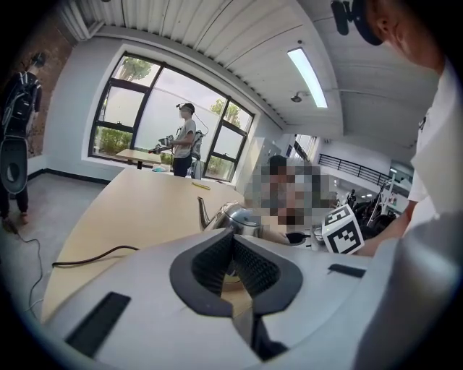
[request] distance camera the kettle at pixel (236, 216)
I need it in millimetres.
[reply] It's roughly 208 millimetres from the lens.
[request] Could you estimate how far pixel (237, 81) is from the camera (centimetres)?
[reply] About 187 centimetres.
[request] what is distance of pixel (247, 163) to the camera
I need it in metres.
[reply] The camera is 2.82 metres from pixel (247, 163).
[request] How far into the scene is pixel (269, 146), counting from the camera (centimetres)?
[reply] 265 centimetres, roughly.
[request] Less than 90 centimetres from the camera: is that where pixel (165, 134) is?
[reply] no
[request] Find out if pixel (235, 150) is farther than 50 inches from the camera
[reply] yes
